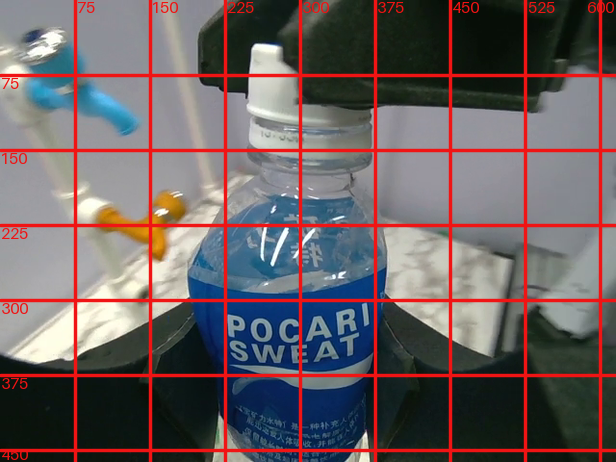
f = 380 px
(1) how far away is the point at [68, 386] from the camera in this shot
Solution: About 4.6 cm.
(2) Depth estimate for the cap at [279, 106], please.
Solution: About 8.2 cm.
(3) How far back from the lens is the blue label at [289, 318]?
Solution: About 8.9 cm.
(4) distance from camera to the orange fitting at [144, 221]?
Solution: About 42.1 cm.
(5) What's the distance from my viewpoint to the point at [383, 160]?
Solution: About 86.6 cm.
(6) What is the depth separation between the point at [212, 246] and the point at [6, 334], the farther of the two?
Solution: About 53.0 cm.
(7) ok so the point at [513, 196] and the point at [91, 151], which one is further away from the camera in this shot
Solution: The point at [513, 196].
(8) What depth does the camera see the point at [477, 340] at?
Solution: About 65.5 cm.
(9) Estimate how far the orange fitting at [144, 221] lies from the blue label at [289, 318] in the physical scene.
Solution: About 38.0 cm.
